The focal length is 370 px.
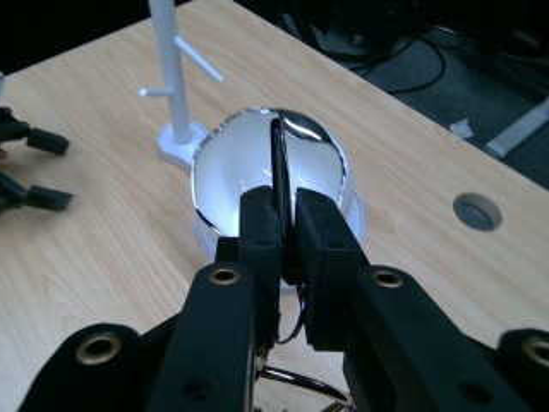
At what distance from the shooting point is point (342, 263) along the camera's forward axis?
0.250 feet

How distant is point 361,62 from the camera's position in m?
1.65

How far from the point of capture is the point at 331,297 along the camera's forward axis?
0.08 m

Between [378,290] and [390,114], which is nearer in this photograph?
[378,290]

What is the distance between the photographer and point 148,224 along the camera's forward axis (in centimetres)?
37.0

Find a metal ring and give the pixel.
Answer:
(302, 383)

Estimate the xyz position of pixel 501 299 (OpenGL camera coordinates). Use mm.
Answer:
(206, -85, -350)

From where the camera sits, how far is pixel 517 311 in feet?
1.13

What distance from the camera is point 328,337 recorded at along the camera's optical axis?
0.08m

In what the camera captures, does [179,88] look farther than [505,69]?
No

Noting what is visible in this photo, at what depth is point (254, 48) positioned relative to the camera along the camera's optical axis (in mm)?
553

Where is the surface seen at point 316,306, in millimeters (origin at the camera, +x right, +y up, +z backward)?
(9, -21, -80)

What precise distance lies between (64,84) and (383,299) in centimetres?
54.7

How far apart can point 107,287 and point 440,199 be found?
1.146ft

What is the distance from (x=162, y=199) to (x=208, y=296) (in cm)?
34.2

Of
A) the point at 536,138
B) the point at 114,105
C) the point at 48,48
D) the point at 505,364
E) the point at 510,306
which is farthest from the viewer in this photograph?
the point at 536,138

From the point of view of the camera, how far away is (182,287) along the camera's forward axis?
0.34 m

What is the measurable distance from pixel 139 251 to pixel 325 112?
0.935 feet
